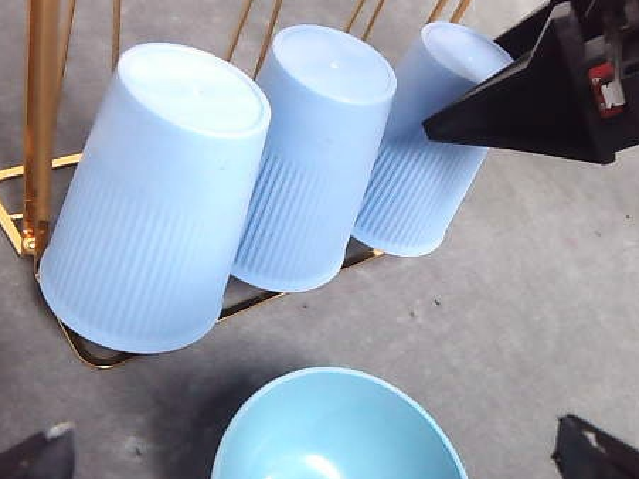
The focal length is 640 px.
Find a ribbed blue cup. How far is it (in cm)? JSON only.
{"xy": [133, 272], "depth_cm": 25.3}
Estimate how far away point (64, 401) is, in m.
0.303
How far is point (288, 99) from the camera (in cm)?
26.1
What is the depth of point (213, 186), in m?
0.234
